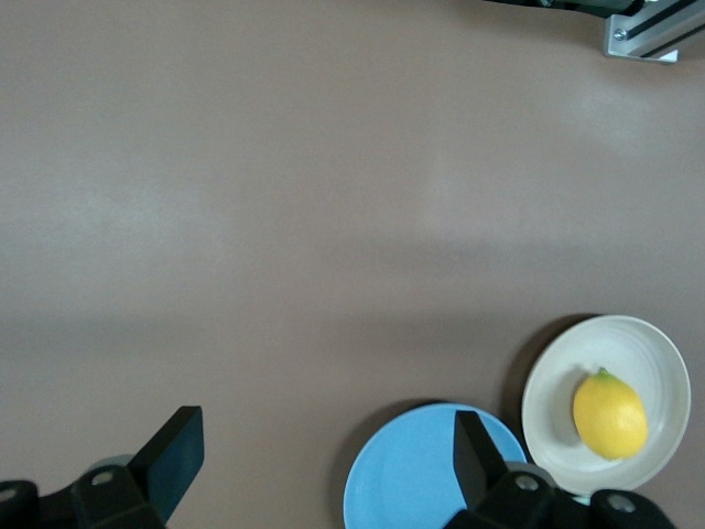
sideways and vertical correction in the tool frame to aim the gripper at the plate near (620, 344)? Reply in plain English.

It's 30.0 cm right and 4.6 cm down.

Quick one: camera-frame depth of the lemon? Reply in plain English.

Approximately 41.8 cm.

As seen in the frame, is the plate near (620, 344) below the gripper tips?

No.

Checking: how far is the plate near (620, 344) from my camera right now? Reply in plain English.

Estimated at 46.5 cm.

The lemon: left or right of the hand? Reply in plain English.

Confirmed: right.

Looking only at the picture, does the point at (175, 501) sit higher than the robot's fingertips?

No.

